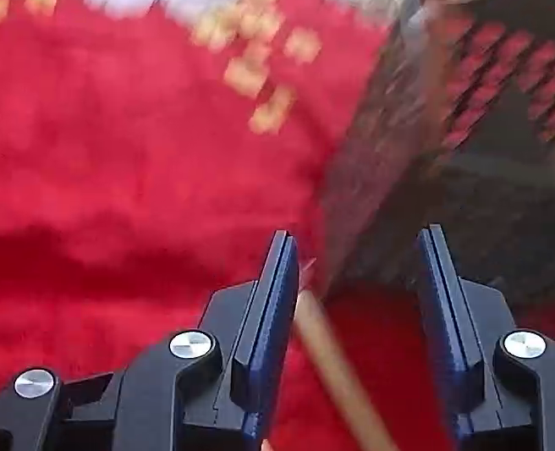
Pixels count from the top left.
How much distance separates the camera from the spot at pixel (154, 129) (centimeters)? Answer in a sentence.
The distance between the lens and the spot at pixel (154, 129) is 25.7 cm.

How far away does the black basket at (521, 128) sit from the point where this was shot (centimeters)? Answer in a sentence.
From where the picture was taken, the black basket at (521, 128) is about 18.9 cm away.

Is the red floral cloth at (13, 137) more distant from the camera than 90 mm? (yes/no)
Yes.

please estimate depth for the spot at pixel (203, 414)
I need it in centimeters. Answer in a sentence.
Measured from the camera, the spot at pixel (203, 414) is 7.6 cm away.

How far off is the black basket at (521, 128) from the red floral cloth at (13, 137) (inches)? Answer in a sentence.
As the crow flies, the red floral cloth at (13, 137) to the black basket at (521, 128) is 9.1 in.

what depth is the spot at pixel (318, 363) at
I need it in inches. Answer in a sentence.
The range from the camera to the spot at pixel (318, 363) is 8.5 in.

